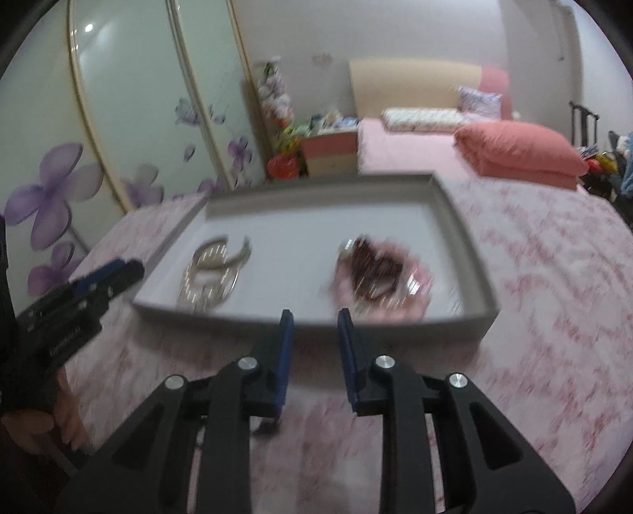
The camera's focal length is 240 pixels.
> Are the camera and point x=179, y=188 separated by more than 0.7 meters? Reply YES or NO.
YES
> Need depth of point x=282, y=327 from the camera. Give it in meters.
about 0.101 meters
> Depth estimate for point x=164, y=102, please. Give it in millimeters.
about 936 millimeters
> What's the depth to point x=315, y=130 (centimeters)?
about 177.1 centimeters
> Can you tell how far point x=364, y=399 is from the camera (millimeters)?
about 65 millimeters
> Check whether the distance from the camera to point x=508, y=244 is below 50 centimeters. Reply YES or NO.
YES
